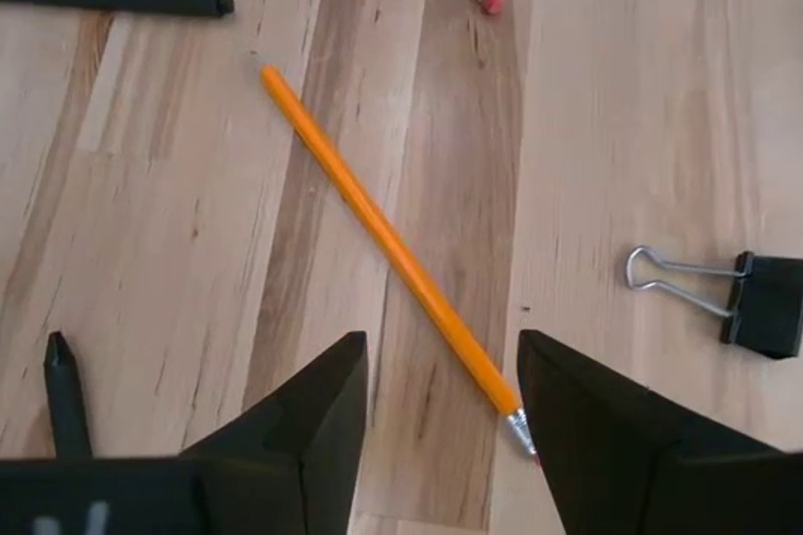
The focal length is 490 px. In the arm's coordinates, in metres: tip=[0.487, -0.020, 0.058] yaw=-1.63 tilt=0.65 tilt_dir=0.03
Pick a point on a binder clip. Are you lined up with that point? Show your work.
Binder clip: at (733, 292)
Spot straight below the gripper: (444, 367)
Gap right in the image: about 0.099 m
Gap up in the image: about 0.025 m
Image right, in the arm's axes = (cos(yaw), sin(yaw)) = (cos(-1.63), sin(-1.63)) = (-0.059, -0.998)
Image up, in the arm's axes = (-sin(yaw), cos(yaw)) = (0.998, -0.059)
Move = gap right * image right + gap up * image up = 0.099 * (-0.059, -0.998) + 0.025 * (0.998, -0.059) = (0.019, -0.100) m
Target = tip + move = (0.487, -0.020) + (0.019, -0.100) = (0.506, -0.120) m
Distance to move = sqrt(0.019^2 + (-0.100)^2) = 0.102 m
Lined up (within 0.02 m)? 0.102 >= 0.02, so no
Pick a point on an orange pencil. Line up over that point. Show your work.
Orange pencil: at (393, 257)
Spot straight below the gripper: (444, 367)
Gap right in the image: about -0.018 m
Gap up in the image: about 0.037 m
Image right, in the arm's axes = (cos(yaw), sin(yaw)) = (cos(-1.63), sin(-1.63)) = (-0.059, -0.998)
Image up, in the arm's axes = (-sin(yaw), cos(yaw)) = (0.998, -0.059)
Move = gap right * image right + gap up * image up = -0.018 * (-0.059, -0.998) + 0.037 * (0.998, -0.059) = (0.038, 0.016) m
Target = tip + move = (0.487, -0.020) + (0.038, 0.016) = (0.525, -0.004) m
Distance to move = sqrt(0.038^2 + 0.016^2) = 0.041 m
Lined up before moving (within 0.02 m)? 0.041 >= 0.02, so no
